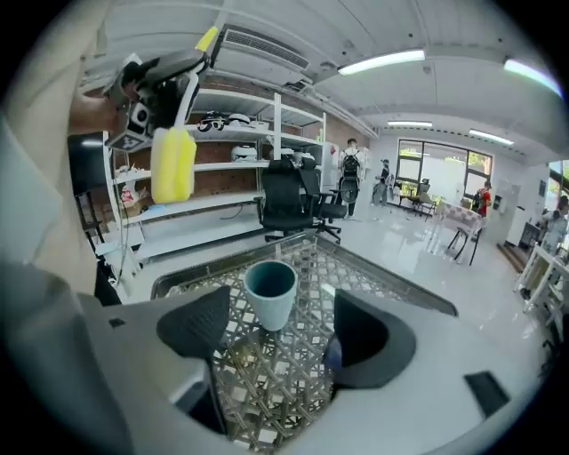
- Where along the depth axis is the metal lattice table at (390, 285), counting from the camera? Give it in meters. Number only.
= 0.32
- From this vantage point, how far off is the spot at pixel (312, 133)? Give it in meters. Number only.
= 2.69
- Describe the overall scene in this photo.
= A gripper with two dark fingers faces a light blue-green cup on a lattice-patterned table, while a yellow sponge-like head on a handle is held by another gripper at the upper left. Behind them is a bright room with white shelves, black office chairs and a glossy pale floor. Several people and some tables are visible farther back near the windows.
- Do you think the spot at pixel (282, 245) or the spot at pixel (233, 157) is closer to the camera?
= spot at pixel (282, 245)
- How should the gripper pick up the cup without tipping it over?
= Close the two jaws gently and evenly around its sides, keeping it upright as it is lifted.
- What is the depth separation between the spot at pixel (405, 259) and the spot at pixel (269, 122), the farther of the two? Give it in meters. Number only.
= 0.62
